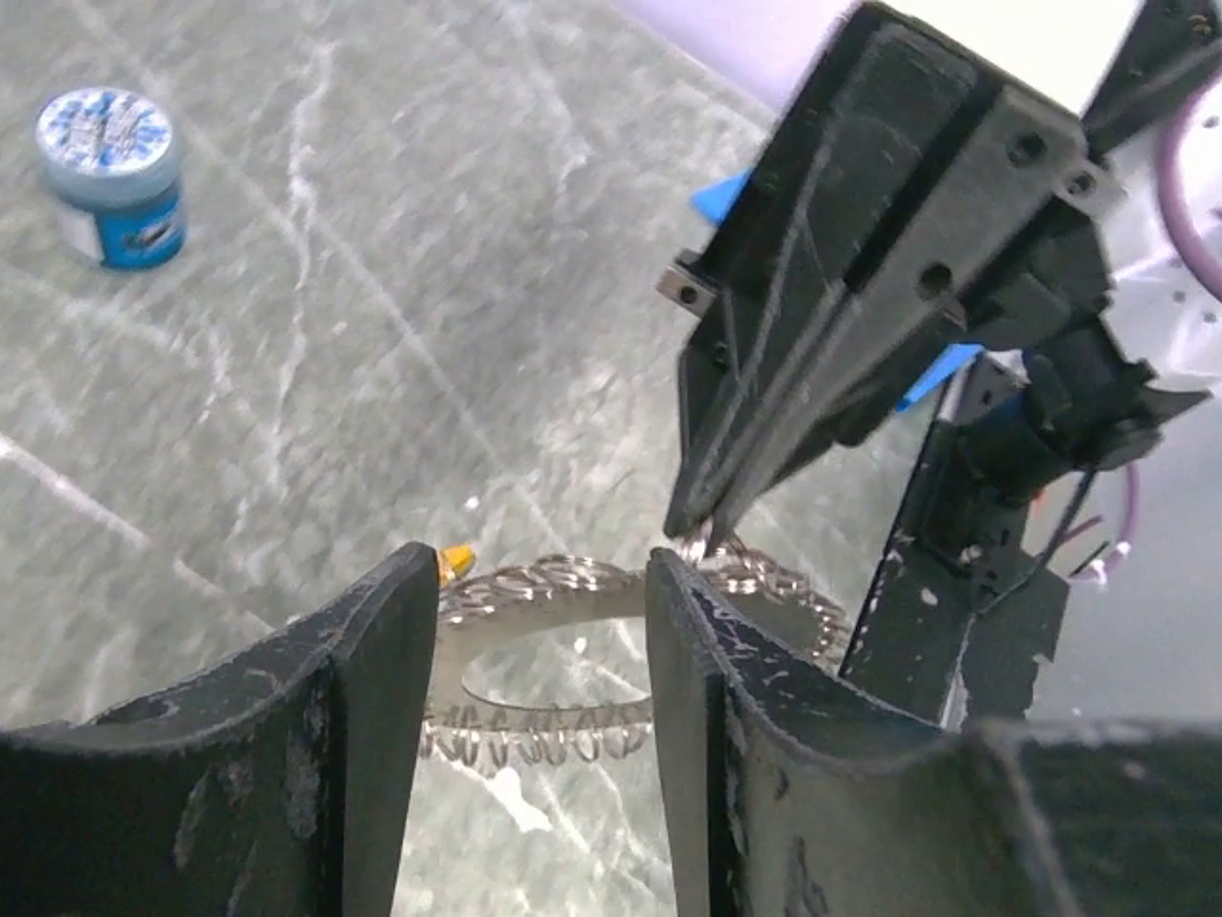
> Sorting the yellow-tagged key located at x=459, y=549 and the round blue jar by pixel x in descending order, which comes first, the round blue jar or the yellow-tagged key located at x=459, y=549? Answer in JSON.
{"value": "the yellow-tagged key"}
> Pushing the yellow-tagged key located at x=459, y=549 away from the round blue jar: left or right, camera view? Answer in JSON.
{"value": "right"}
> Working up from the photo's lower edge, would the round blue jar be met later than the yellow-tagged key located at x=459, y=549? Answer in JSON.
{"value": "yes"}
